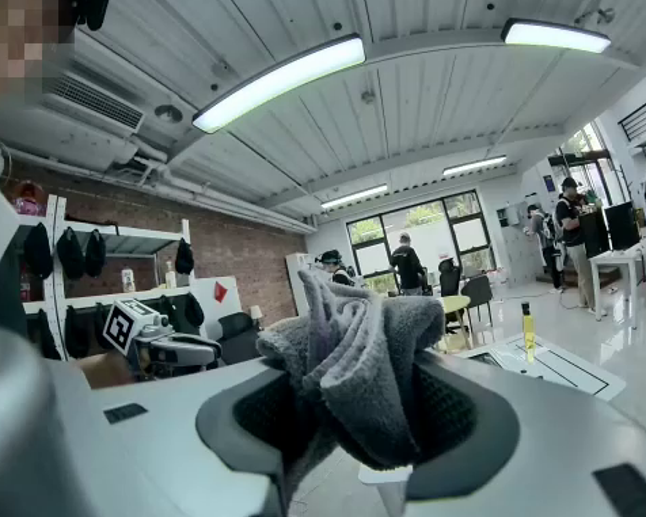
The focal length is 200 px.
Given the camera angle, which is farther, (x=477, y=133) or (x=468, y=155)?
(x=468, y=155)

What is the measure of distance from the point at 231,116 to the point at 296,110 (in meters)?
0.85

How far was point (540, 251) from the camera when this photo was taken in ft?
10.46

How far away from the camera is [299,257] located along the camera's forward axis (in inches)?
174.21

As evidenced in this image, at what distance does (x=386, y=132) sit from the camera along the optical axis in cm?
238.2

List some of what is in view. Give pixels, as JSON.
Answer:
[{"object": "bunched grey cloth", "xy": [352, 368]}]

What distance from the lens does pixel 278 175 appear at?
311.4cm

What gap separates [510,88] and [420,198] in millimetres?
3107

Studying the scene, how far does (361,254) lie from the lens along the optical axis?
4793 mm

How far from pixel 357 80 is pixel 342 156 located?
135.7 cm

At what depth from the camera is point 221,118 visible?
1.29 metres

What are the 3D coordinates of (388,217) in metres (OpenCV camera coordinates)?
(1.557, -0.974, 4.649)

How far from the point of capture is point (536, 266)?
10.608 feet

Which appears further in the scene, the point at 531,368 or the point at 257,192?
the point at 257,192

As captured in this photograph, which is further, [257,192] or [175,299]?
[257,192]

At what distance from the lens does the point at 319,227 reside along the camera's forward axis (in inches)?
200.60

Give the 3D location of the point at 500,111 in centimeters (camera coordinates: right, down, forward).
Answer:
(244.7, -211.1, 184.8)

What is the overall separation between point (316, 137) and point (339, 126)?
327 millimetres
